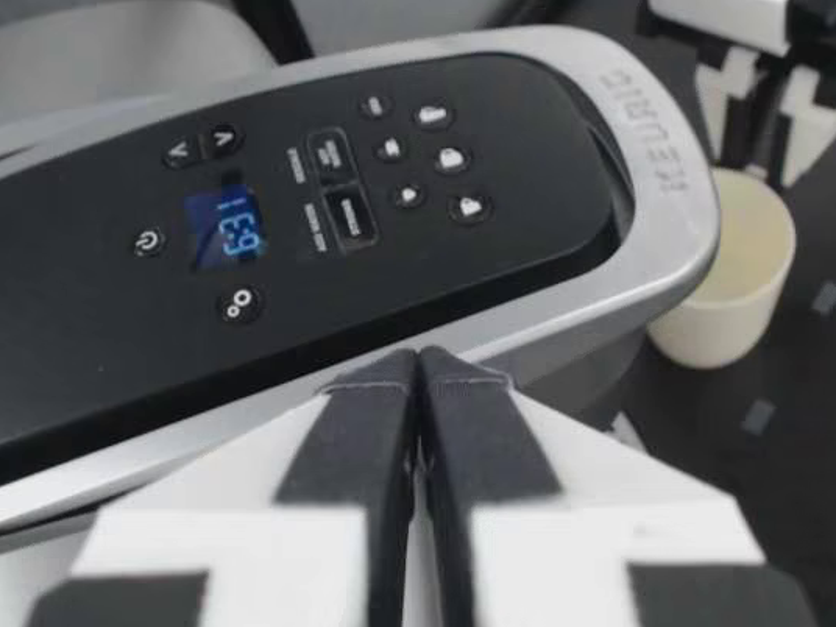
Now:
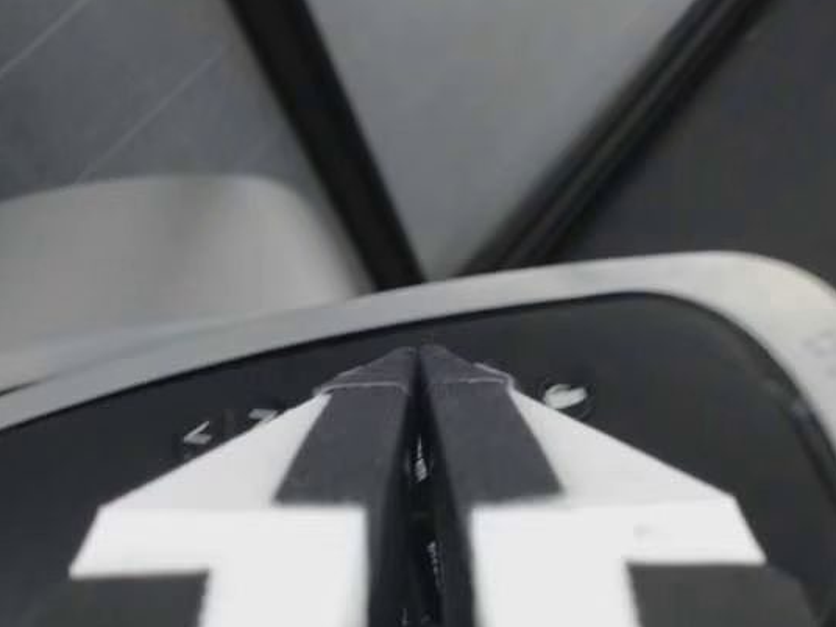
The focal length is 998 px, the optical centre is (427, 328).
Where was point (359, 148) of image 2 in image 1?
[282, 14]
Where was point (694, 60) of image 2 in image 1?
out of view
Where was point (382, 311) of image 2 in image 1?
[301, 73]
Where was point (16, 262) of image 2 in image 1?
[20, 65]
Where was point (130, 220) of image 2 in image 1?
[106, 33]
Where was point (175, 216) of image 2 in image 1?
[141, 29]
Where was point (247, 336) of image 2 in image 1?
[205, 95]
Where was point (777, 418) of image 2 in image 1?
[578, 123]
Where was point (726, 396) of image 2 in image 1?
[543, 111]
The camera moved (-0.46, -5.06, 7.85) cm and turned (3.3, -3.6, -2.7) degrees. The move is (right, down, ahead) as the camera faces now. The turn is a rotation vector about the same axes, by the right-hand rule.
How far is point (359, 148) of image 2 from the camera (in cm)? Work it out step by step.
Same point in image 1: (282, 14)
Lens distortion: small
With the camera's turn undone = (282, 14) rotated by (-3.3, 3.6, 2.7) degrees = (361, 73)
Disparity in y = 73 - 148 = -75 px
Pixels from centre = 73 - 328 = -255 px
Depth = (focal length · move down - pixels from centre · move ahead) / disparity = (998 · (-5.06) - (-255) · 7.85) / (-75) = (-5049.88 - (-2001.75)) / (-75) = -3048.13 / (-75) = 40.6 cm
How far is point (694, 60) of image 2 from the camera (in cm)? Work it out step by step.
Same point in image 1: out of view, so can't triangulate
Estimated depth ≈ 58.1 cm
